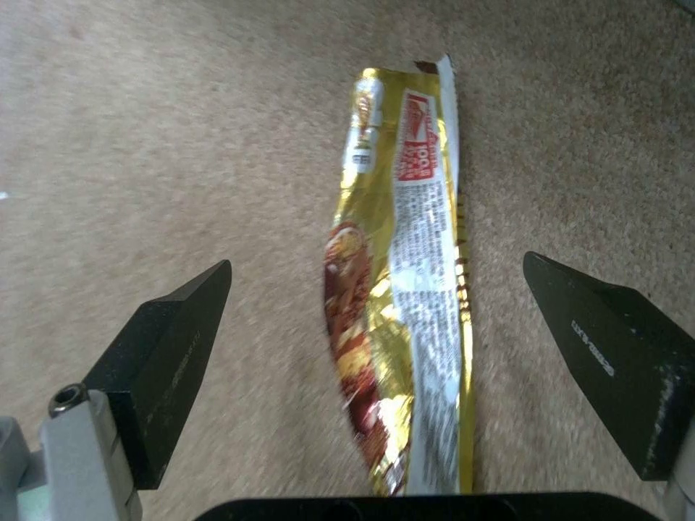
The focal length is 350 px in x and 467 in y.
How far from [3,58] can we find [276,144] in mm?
259

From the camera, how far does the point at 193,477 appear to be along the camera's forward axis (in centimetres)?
18.9

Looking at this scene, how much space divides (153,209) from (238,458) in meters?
0.137

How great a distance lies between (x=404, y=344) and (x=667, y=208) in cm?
13.8

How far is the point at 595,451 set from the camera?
0.153 metres

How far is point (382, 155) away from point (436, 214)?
0.118 feet

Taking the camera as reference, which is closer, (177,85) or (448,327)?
(448,327)

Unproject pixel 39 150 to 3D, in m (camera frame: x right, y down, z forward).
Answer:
(-0.236, -0.063, 0.264)

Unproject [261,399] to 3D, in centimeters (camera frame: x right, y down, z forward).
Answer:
(-4.8, 5.7, 19.1)

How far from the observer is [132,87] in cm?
26.3

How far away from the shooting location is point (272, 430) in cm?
18.6

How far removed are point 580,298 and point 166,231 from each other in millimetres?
229

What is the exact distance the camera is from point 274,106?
0.234 metres

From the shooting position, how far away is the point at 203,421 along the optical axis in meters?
0.195

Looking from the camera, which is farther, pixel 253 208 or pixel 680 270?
pixel 253 208

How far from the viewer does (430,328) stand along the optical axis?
0.171 metres

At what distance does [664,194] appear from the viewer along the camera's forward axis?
171mm

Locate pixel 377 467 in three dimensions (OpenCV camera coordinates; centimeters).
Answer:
(1.3, 7.1, 15.9)

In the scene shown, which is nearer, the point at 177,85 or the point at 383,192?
the point at 383,192

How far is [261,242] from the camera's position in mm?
213

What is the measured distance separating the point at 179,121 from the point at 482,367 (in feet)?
0.761
